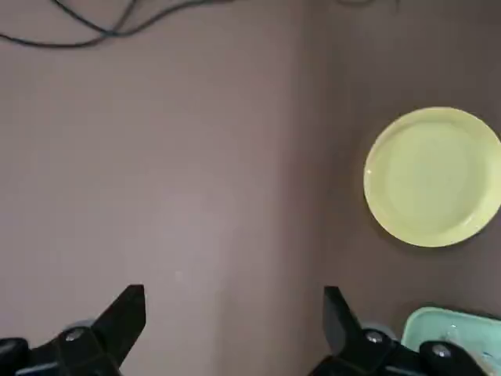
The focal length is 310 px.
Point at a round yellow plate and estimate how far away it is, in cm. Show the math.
Pixel: (432, 171)
Edges: (432, 107), (432, 246)
Apparent size = 246 - 107 = 139 px
Physical size ≈ 18.8 cm
Depth = focal length × physical size / apparent size = 310 × 18.8 / 139 = 41.9 cm
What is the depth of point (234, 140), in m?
0.432
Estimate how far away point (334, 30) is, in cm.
41.2
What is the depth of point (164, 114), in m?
0.435
